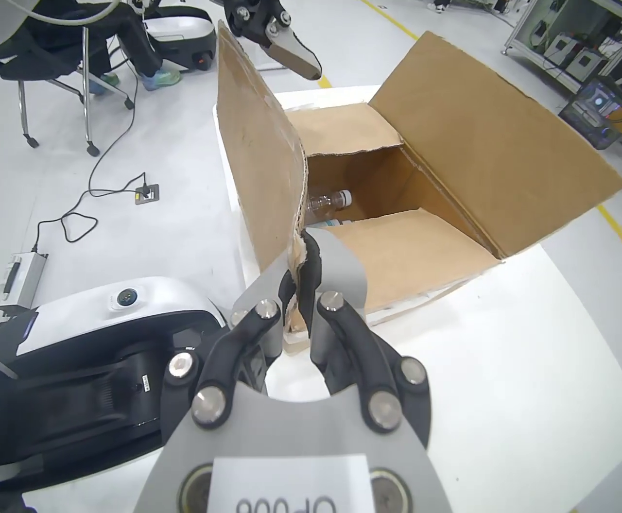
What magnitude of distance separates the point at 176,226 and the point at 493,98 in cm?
122.3

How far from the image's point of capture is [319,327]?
0.09 meters

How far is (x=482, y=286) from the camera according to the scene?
1.329ft

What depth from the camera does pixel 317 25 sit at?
2428mm

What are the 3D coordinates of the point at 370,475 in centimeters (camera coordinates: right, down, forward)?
(1.4, 4.8, 4.6)

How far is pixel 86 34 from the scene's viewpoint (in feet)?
3.34

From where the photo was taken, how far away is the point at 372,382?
0.06m

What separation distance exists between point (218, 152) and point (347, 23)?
8.283 feet

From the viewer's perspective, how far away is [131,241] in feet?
3.54

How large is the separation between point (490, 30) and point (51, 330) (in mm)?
5043

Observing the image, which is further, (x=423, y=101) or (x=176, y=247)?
(x=176, y=247)

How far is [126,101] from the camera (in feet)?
5.02

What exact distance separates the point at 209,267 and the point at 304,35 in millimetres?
2639

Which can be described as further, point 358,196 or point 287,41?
point 358,196

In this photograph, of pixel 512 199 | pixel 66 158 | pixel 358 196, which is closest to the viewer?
pixel 512 199

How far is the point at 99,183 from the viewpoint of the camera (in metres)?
1.23

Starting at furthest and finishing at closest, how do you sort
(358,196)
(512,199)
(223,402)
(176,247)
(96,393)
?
1. (176,247)
2. (96,393)
3. (358,196)
4. (512,199)
5. (223,402)

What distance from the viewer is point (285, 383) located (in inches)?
12.46

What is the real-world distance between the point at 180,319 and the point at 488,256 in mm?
695

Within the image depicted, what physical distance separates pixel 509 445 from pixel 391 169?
432 mm

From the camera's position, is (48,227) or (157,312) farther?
(48,227)

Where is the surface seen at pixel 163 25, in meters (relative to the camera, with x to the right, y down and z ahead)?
(-0.990, -1.586, 1.524)

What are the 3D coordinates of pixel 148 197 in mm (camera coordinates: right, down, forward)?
(-809, -266, 1203)
